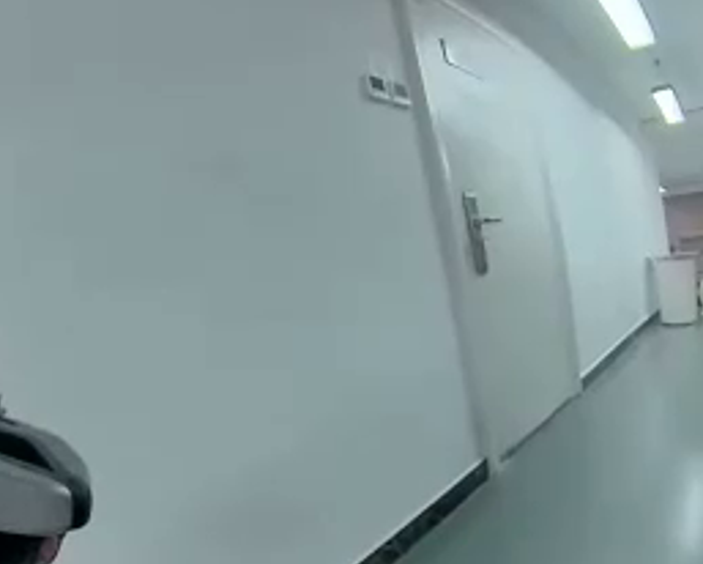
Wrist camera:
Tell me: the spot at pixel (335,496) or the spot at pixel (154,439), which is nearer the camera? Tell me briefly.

The spot at pixel (154,439) is in front.

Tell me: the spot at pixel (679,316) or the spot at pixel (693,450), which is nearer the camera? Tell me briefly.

The spot at pixel (693,450) is in front.

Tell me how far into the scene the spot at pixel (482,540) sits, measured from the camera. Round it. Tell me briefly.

It's roughly 42 inches from the lens.

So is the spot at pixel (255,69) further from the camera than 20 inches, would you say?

Yes

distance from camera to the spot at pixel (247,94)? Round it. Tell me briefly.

Close to 43 inches.

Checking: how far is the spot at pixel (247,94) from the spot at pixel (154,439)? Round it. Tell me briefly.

Best guess: 34 inches.

